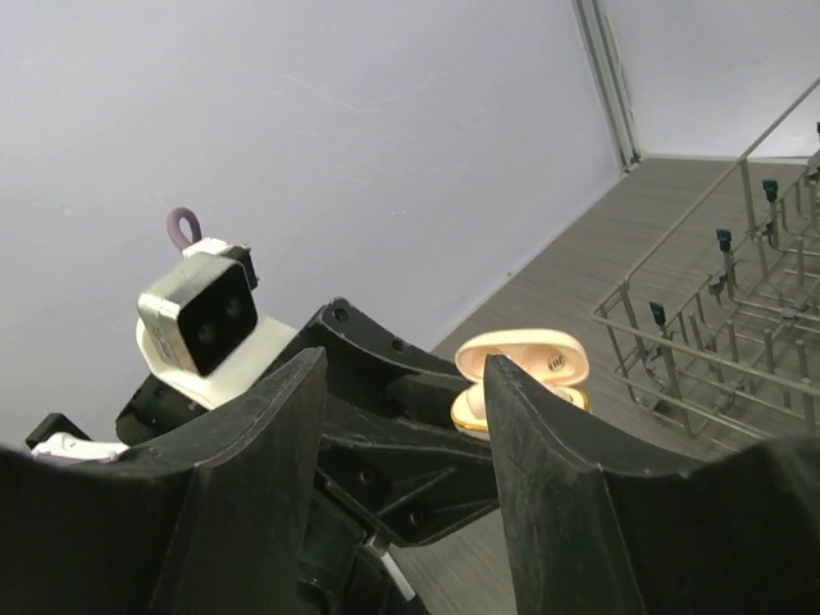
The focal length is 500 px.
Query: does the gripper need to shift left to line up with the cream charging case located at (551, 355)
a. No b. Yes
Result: a
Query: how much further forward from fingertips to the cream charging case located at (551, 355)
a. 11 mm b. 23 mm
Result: b
